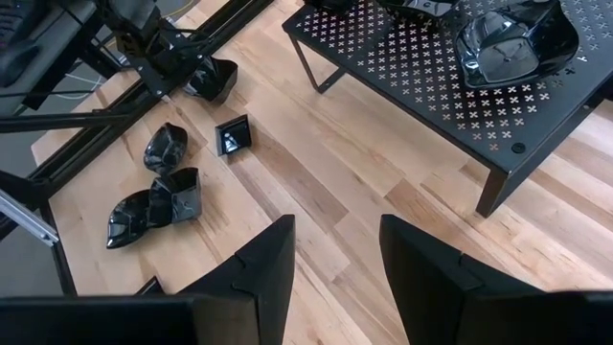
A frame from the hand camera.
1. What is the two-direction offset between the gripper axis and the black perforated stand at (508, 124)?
Right: 156 mm / up: 2 mm
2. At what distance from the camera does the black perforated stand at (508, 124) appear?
Approximately 263 mm
